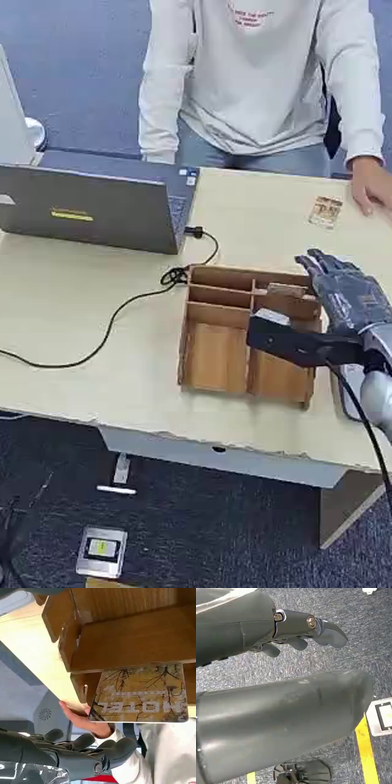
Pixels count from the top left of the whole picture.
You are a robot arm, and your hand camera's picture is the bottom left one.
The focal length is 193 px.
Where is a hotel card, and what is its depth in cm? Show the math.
Pixel: (139, 692)
Edges: (95, 692), (186, 692)
Apparent size = 186 - 95 = 91 px
Actual size ≈ 5.4 cm
Distance = focal length * actual size / apparent size = 193 * 5.4 / 91 = 11.5 cm
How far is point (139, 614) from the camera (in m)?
0.157
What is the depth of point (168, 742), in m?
0.808
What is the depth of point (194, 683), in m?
0.139
